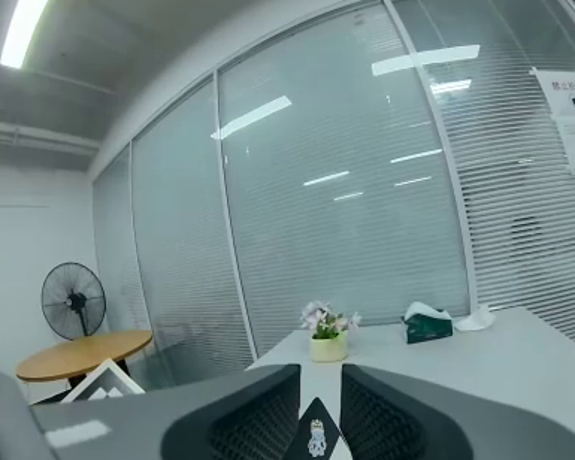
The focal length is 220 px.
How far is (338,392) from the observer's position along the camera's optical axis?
17.64 inches

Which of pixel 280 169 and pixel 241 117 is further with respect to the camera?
pixel 241 117

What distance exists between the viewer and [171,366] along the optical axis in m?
1.558

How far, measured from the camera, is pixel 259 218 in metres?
1.116

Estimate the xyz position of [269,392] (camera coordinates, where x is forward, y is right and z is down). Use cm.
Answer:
(7.8, -0.9, 6.5)

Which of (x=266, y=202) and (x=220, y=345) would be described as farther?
(x=220, y=345)

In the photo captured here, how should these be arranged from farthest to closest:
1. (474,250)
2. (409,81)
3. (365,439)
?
(409,81) → (474,250) → (365,439)

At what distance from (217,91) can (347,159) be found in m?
0.953

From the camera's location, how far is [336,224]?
92.6 centimetres

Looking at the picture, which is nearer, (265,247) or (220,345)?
(265,247)

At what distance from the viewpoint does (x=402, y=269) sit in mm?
791

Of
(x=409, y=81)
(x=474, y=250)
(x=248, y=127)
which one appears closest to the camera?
(x=474, y=250)

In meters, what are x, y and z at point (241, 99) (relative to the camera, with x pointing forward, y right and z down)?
(1.207, -0.271, -0.733)

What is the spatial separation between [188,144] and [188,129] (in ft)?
0.362

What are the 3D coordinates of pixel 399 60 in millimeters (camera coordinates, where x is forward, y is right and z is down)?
(806, 457, -760)

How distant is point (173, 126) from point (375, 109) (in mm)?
1343

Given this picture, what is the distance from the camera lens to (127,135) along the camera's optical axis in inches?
72.82

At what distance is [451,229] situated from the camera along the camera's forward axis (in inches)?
27.83

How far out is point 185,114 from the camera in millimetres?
1442

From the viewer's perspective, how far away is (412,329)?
0.587 metres

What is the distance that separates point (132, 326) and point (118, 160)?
1.544 metres

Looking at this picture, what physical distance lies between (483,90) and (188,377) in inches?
94.43

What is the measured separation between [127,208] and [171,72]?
3.775ft
